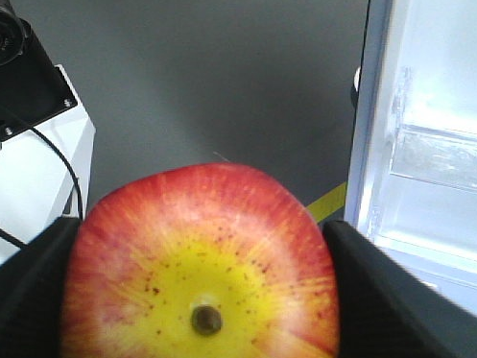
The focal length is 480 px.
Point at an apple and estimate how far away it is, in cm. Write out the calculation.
Location: (202, 278)
Edges: (67, 271), (333, 271)
Span in pixels = 333 − 67 = 266 px
Actual span ≈ 5.5 cm
Depth = focal length × actual span ÷ span in pixels = 480 × 5.5 ÷ 266 = 9.9 cm
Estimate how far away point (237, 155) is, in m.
1.42
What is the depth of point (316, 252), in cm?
10.1
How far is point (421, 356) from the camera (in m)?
0.07
